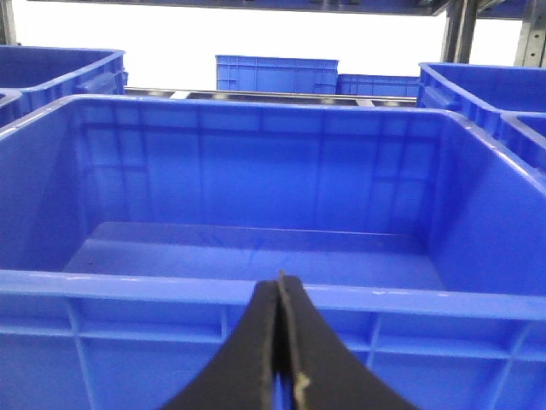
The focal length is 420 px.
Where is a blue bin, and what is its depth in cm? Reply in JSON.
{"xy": [240, 73], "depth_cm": 149.7}
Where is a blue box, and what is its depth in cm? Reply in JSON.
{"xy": [351, 84], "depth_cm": 180.3}
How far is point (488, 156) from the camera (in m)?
0.371
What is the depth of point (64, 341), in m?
0.203
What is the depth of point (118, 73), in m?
0.727
